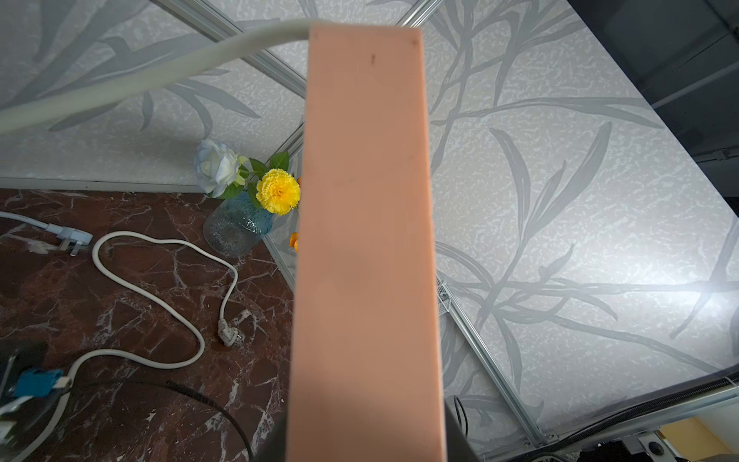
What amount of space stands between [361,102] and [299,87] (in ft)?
2.07

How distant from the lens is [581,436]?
612mm

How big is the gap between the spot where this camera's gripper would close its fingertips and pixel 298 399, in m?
0.05

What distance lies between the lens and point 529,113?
621 millimetres

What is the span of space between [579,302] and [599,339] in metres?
0.09

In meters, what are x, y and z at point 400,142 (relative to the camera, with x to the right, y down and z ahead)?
(0.008, -0.020, 0.062)

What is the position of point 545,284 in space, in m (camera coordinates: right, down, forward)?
(0.443, 0.129, 0.645)

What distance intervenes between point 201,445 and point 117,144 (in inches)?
20.88

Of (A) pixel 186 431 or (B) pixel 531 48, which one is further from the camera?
(B) pixel 531 48

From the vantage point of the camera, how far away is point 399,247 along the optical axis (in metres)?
0.06

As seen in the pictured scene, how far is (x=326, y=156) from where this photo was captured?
2.40 inches

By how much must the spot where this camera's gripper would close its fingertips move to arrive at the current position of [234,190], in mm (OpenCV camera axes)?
(-238, -116, 366)

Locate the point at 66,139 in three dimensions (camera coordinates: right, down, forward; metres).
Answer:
(-0.505, -0.142, 0.432)

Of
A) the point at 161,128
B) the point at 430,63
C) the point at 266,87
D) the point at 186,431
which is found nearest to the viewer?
the point at 186,431

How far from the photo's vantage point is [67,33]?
0.33 m

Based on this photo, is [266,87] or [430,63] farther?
[430,63]

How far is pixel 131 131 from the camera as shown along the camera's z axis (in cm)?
49.1

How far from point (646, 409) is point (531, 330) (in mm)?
256

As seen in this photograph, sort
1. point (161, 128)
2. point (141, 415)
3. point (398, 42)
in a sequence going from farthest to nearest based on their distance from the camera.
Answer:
point (161, 128) → point (141, 415) → point (398, 42)

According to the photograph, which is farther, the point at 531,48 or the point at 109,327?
the point at 531,48

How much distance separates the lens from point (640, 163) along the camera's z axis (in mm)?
554

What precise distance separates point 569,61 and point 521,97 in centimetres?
10.8

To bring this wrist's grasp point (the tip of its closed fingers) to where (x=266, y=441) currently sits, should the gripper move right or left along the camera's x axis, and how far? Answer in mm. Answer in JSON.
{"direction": "left", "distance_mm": 25}

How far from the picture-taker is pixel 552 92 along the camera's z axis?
59.7 cm

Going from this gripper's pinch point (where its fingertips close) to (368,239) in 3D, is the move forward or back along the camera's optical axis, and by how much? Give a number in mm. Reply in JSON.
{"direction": "back", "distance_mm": 38}

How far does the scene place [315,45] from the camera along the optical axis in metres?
0.07

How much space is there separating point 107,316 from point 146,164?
315mm
